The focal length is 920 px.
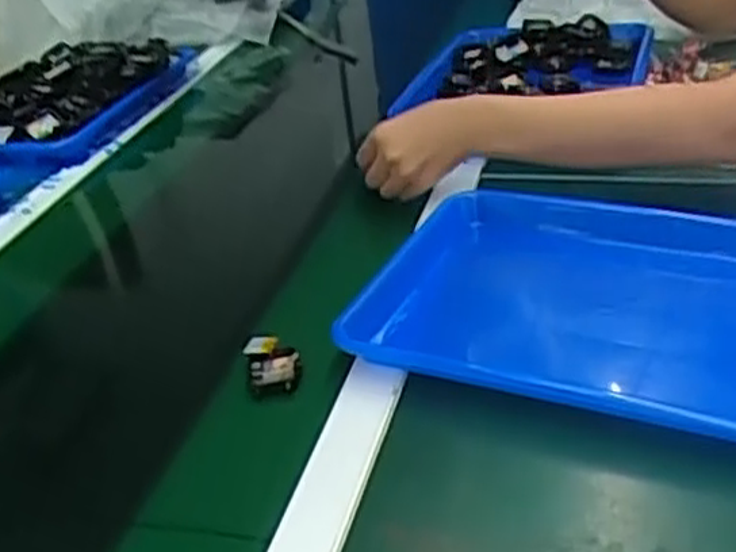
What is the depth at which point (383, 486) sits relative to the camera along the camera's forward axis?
1.800 feet

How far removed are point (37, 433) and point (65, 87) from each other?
124.5 centimetres

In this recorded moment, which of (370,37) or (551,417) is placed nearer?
(551,417)

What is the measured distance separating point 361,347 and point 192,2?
86.3 cm

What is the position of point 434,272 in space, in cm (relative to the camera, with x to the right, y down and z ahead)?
(5.3, -0.3, 72.3)

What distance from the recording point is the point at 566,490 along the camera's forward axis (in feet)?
1.758

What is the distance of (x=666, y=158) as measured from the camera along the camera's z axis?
2.654ft

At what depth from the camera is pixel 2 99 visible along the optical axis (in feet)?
3.671

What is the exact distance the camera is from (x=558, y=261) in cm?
73.1

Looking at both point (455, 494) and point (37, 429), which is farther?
point (37, 429)

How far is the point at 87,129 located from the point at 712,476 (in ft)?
2.709

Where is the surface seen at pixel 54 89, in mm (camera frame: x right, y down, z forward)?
(-378, -225, 1124)

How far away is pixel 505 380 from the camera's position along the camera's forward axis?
58.3cm

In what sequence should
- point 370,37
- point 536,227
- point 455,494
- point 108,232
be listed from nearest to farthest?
point 455,494 → point 536,227 → point 370,37 → point 108,232

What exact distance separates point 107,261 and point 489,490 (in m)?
2.120

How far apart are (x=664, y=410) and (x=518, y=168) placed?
0.355 metres

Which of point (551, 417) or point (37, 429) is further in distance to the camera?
point (37, 429)

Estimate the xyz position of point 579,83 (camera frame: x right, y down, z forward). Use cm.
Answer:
(24.4, -22.2, 105.0)

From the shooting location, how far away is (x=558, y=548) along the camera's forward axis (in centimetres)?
48.9

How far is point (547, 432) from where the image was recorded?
0.588m

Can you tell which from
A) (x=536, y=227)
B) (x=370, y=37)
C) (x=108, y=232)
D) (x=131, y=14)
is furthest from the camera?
(x=108, y=232)

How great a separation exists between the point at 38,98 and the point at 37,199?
20.0cm

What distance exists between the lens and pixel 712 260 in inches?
28.08
